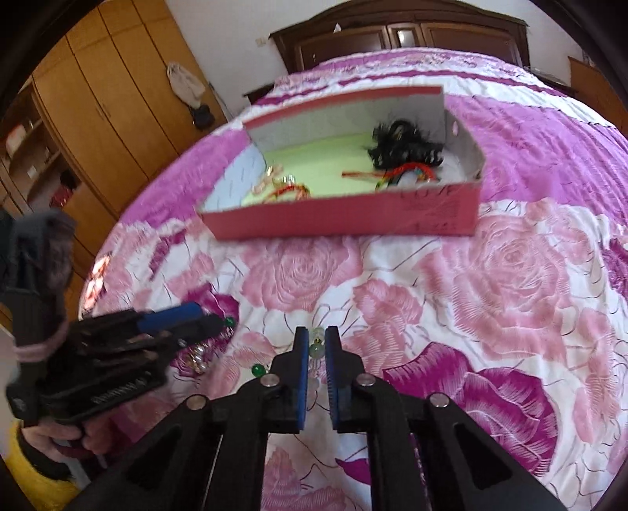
[INFO] the surface at (296, 260) z distance from camera: 8 in.
[INFO] depth reading for the surface at (302, 103): 10 in.
[INFO] depth at the surface at (167, 260): 10 in.
